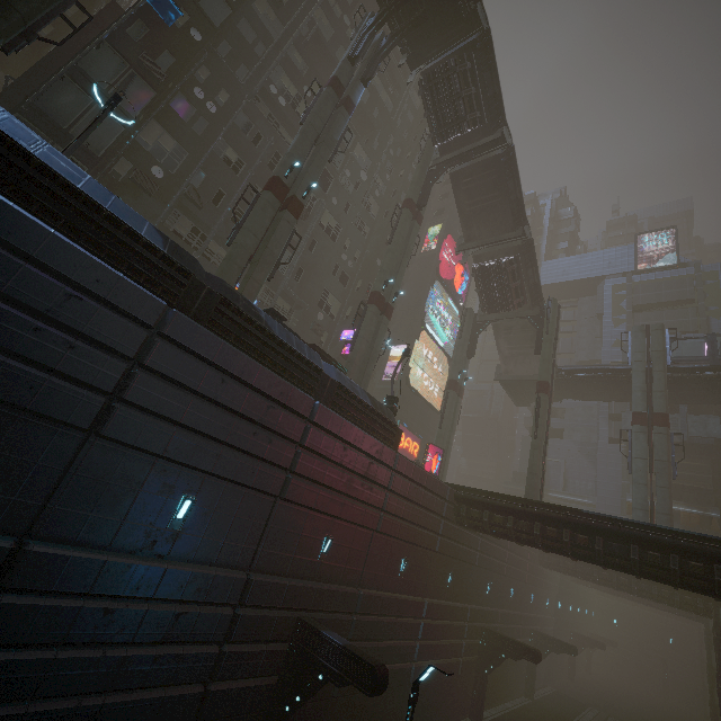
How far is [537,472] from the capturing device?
24922 mm

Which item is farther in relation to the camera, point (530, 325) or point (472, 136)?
point (530, 325)

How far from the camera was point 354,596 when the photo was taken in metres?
14.8

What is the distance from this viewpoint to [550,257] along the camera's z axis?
247 feet

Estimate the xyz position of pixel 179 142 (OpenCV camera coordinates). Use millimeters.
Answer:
(-10611, -12793, 21156)

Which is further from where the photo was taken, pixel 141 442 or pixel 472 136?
pixel 472 136

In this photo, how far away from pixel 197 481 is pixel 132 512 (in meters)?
1.69

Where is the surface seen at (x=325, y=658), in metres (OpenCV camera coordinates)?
(-1.11, 9.30, 11.25)

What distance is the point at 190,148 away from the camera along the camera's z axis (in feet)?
71.1

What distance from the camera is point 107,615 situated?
27.4 ft

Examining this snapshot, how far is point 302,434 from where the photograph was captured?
521 inches

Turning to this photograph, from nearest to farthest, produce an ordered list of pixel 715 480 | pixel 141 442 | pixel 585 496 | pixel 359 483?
pixel 141 442 → pixel 359 483 → pixel 715 480 → pixel 585 496

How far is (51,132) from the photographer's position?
15.4 m

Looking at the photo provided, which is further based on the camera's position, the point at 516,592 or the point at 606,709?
the point at 606,709

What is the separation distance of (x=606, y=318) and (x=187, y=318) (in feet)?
173

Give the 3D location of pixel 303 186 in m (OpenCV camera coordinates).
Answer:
(-3.04, -9.29, 19.25)

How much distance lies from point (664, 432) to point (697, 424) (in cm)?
1225

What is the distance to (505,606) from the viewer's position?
92.6 ft

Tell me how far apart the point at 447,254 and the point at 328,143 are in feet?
88.6

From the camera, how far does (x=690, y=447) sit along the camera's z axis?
1357 inches

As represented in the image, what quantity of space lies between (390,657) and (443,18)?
36.4 m

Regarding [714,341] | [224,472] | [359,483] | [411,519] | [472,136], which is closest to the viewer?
[224,472]

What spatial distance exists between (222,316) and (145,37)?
17.9 metres
